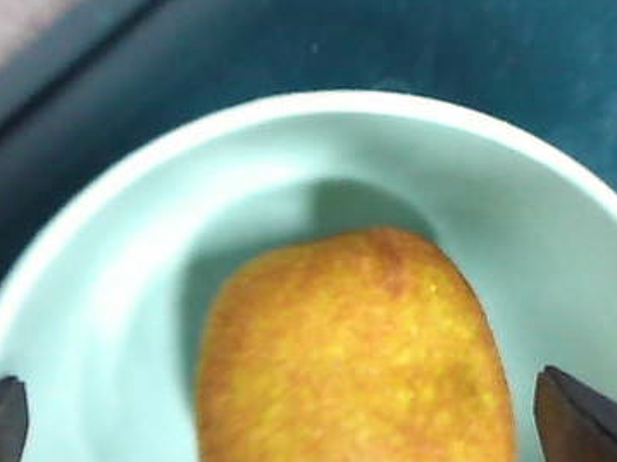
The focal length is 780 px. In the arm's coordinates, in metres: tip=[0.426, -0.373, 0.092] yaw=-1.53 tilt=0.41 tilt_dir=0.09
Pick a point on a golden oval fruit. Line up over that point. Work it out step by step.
Golden oval fruit: pixel (355, 419)
Going straight down, the gripper lands at: (292, 385)
Offset right in the image ~ 0.010 m
Offset up in the image ~ -0.005 m
Image right, in the arm's axes = (cos(yaw), sin(yaw)) = (cos(-1.53), sin(-1.53)) = (0.041, -0.999)
Image up, in the arm's axes = (-sin(yaw), cos(yaw)) = (0.999, 0.041)
Move = offset right * image right + offset up * image up = 0.010 * (0.041, -0.999) + (-0.005) * (0.999, 0.041) = (-0.005, -0.010) m
Target = tip + move = (0.426, -0.373) + (-0.005, -0.010) = (0.421, -0.383) m
Length of the move = sqrt((-0.005)**2 + (-0.010)**2) = 0.011 m
Lined up to begin with (within 0.02 m)? 0.011 < 0.02, so yes
